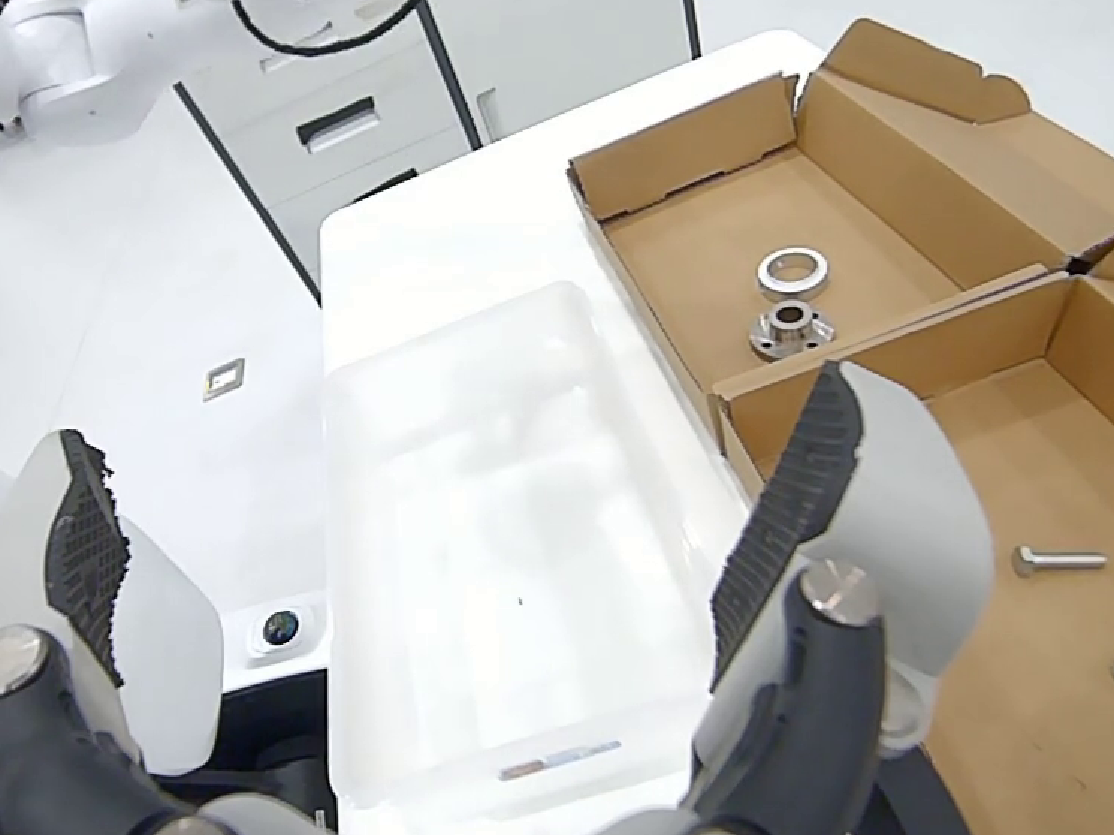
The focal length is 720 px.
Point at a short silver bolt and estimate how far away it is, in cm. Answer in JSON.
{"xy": [1028, 563], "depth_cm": 35.5}
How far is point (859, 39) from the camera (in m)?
0.62
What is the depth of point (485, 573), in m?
0.48
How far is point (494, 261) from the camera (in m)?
0.71
